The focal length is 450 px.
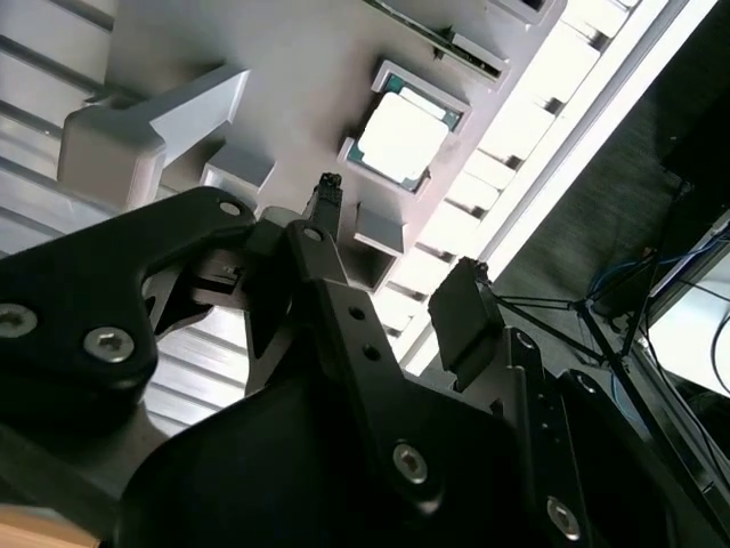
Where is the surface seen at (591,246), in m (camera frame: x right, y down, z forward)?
(0.637, -0.072, 1.256)

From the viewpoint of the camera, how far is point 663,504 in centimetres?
8.1

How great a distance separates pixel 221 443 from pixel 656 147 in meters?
1.325

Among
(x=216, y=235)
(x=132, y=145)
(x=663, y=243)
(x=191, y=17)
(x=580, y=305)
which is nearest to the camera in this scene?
(x=216, y=235)

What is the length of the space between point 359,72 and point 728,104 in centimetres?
117.6

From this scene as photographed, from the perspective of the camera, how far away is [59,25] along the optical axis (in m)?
0.258

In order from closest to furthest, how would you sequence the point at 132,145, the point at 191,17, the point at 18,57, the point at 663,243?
the point at 132,145
the point at 191,17
the point at 18,57
the point at 663,243

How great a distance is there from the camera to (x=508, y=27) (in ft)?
0.800

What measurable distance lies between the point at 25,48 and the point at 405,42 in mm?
224

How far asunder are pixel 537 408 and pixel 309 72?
0.233 meters

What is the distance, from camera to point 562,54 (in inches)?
10.08

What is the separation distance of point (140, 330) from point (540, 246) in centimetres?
131.3

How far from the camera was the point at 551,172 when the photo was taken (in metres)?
0.294

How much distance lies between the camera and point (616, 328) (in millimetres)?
1359

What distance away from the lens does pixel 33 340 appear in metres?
0.059

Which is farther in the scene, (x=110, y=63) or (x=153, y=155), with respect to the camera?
(x=110, y=63)

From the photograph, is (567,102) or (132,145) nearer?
(132,145)

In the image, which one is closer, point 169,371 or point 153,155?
point 153,155

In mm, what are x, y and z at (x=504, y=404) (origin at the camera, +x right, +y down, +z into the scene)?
(29, 27, 93)

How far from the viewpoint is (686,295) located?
116.1 cm

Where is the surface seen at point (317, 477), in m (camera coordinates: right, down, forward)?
(-0.006, 0.029, 0.063)

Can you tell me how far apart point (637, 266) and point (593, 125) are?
103.1 centimetres

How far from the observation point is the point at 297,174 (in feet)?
0.965
